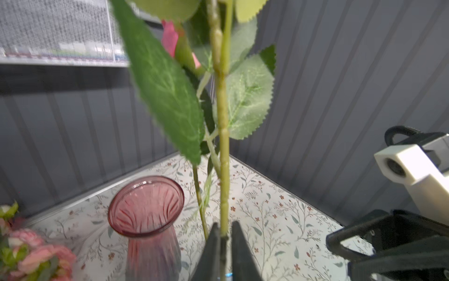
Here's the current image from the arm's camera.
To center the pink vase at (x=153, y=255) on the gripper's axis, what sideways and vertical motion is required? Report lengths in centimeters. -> You'd move 10.8 cm to the left and 16.6 cm down.
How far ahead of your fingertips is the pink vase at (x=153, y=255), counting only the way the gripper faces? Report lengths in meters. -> I'd say 0.082 m.
